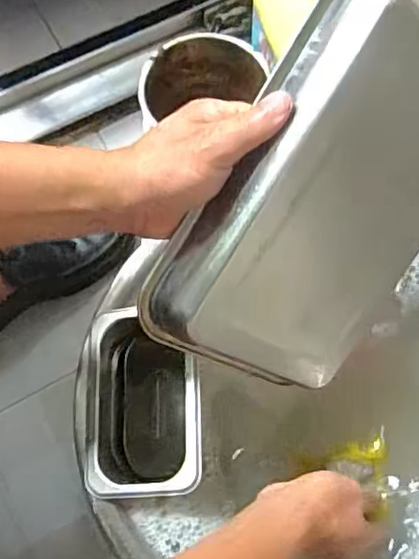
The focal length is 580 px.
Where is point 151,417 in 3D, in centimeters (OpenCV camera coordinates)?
(-6.0, 14.3, 59.7)

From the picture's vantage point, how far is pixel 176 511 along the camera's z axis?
1.697 ft

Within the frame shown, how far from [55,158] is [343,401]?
1.163ft

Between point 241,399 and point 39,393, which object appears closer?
point 241,399

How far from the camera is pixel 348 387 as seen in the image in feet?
1.861

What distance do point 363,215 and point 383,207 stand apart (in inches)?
0.76

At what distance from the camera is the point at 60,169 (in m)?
0.379

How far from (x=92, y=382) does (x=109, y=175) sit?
0.811 feet

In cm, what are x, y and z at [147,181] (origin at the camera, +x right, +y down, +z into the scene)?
(-3.9, -6.3, 38.0)

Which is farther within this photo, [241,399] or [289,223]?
[241,399]

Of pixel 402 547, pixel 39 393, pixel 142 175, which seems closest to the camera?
pixel 142 175

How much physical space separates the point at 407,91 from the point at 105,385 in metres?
0.376

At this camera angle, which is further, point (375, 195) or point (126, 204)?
point (375, 195)

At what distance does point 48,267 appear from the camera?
686 millimetres

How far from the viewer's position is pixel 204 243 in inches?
16.17

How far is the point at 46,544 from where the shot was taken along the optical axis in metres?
0.643

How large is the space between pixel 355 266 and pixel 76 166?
8.81 inches

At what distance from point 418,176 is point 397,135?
0.141 feet

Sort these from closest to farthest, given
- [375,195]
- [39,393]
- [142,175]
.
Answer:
1. [142,175]
2. [375,195]
3. [39,393]

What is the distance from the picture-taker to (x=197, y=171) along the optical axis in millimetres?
377

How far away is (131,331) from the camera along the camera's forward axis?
57.7 centimetres

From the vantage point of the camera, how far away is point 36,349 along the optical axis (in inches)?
27.88

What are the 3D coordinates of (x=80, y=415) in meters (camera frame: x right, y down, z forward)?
(-0.123, 0.131, 0.557)
